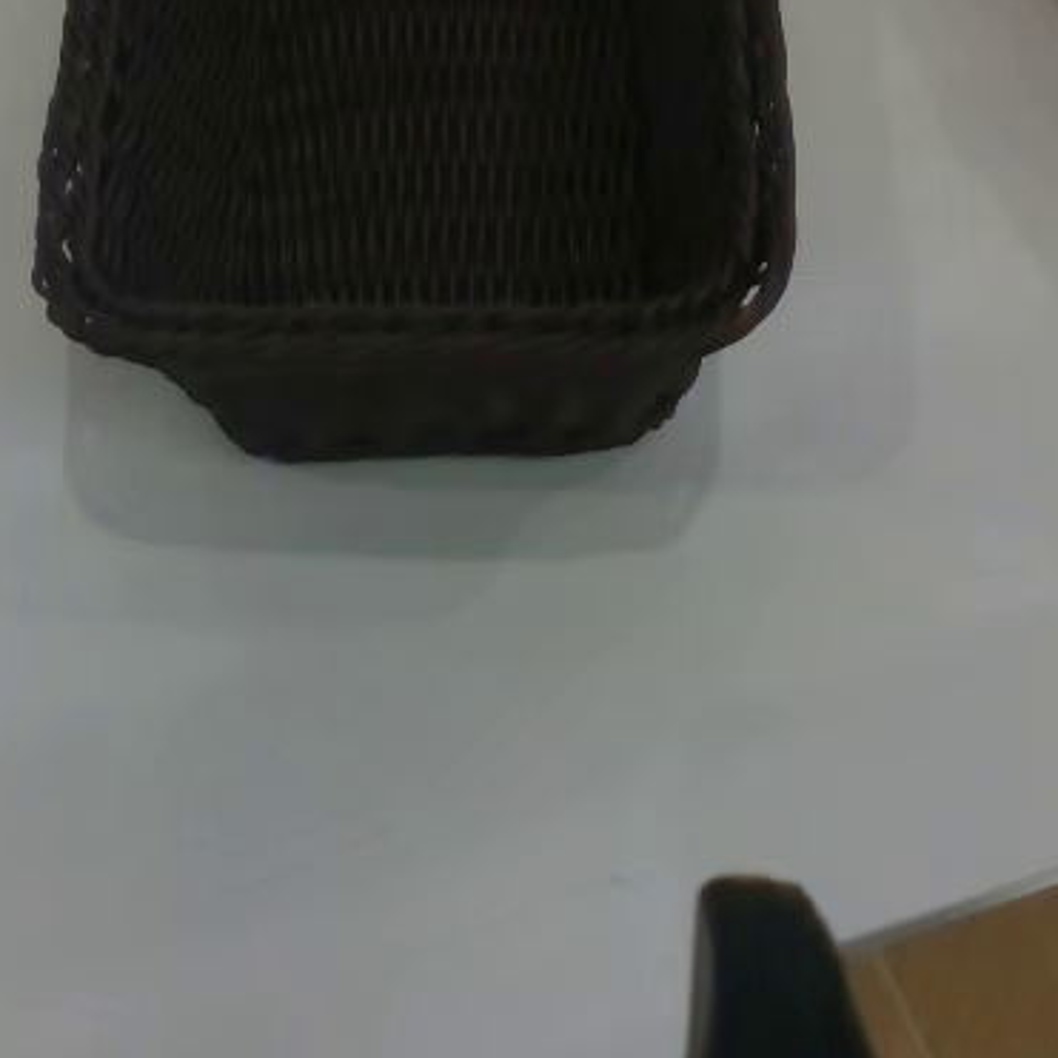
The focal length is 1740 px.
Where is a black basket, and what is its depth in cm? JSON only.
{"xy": [412, 183], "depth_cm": 57.5}
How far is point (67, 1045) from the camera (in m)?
0.47
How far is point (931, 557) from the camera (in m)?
0.52
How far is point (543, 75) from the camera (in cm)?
59.3
